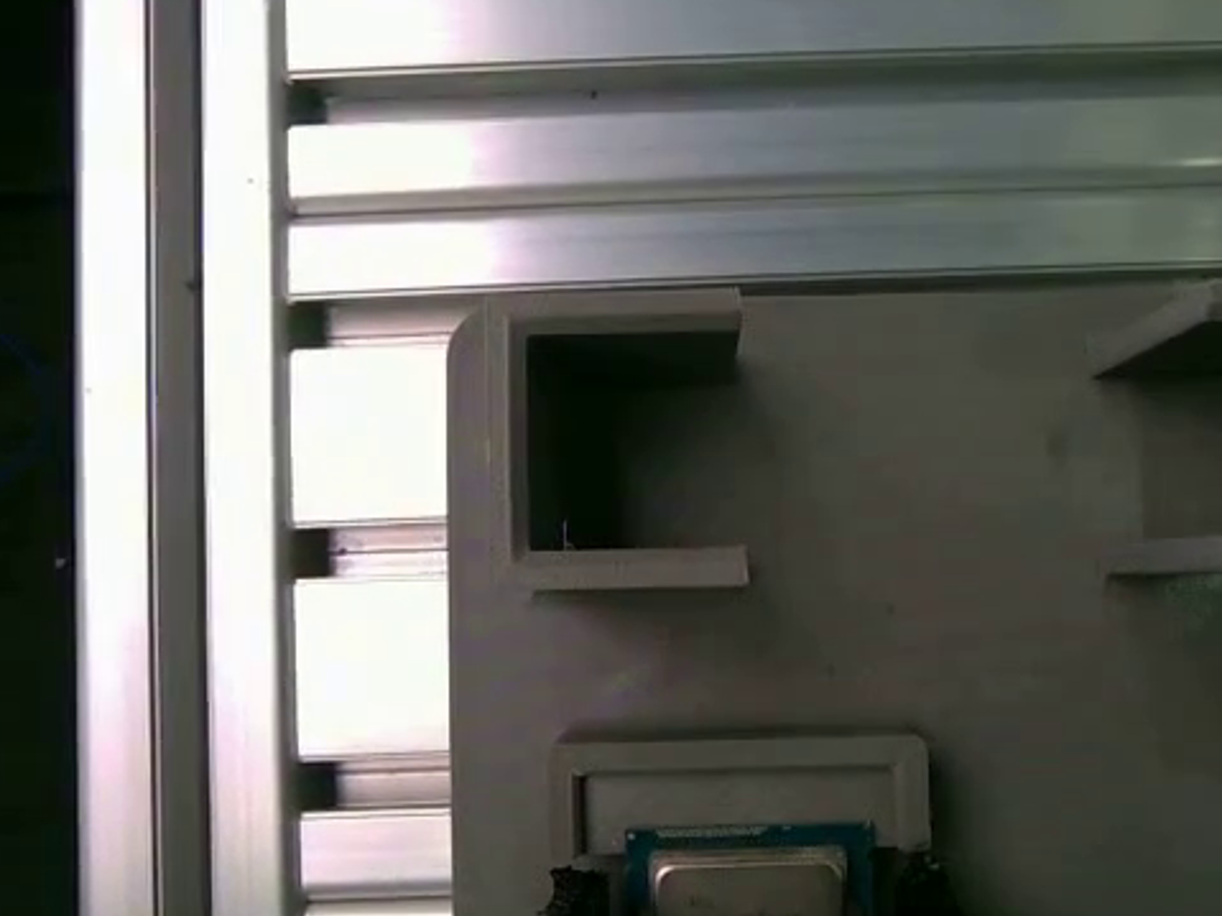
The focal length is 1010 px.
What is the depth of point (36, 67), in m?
1.052
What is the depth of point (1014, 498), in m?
0.168
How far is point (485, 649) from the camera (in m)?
0.167
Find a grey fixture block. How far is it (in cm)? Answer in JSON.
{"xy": [781, 779], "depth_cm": 15.5}
